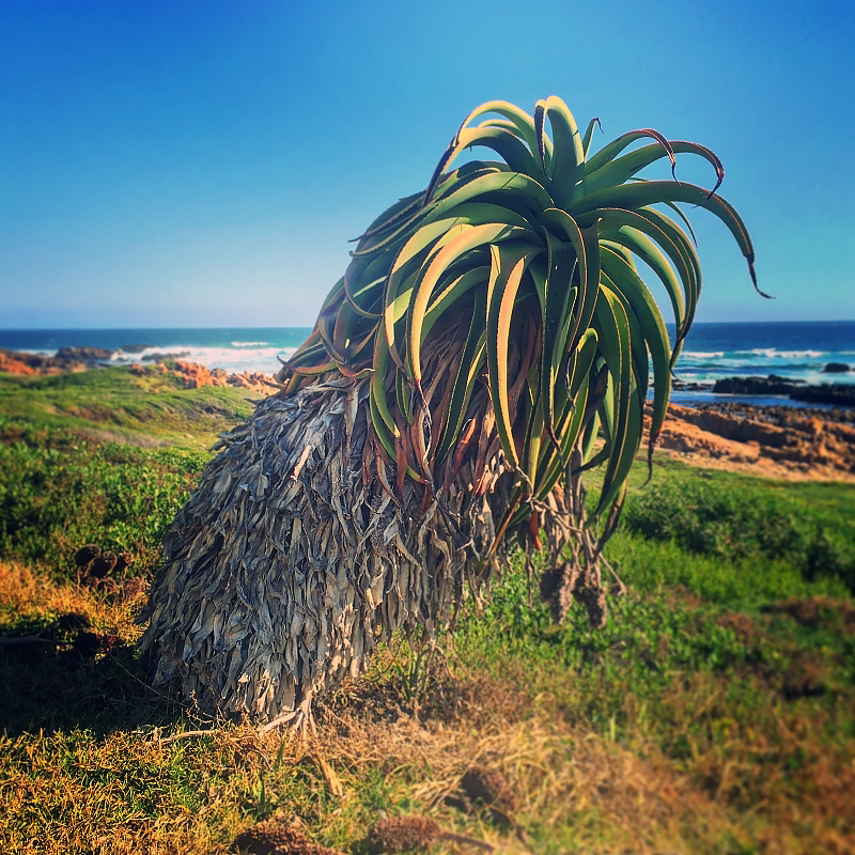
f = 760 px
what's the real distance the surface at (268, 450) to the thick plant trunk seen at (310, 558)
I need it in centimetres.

31.8 cm

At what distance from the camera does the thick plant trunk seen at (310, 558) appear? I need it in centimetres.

196.3 cm

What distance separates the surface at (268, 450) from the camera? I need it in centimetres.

205.9 cm

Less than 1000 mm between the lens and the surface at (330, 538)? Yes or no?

No

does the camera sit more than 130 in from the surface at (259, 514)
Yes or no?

No

